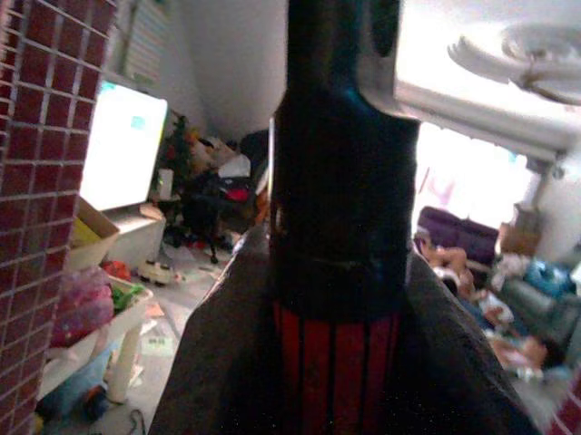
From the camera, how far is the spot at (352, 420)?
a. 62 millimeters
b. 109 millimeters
a
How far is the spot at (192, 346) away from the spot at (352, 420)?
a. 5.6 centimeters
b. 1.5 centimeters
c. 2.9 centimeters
c
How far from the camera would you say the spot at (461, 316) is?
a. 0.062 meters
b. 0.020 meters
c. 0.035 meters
a
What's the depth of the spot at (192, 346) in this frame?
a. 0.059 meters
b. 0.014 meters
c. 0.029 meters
a
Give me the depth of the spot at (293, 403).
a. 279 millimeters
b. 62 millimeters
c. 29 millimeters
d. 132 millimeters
b
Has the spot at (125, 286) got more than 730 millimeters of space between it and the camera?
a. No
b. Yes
b
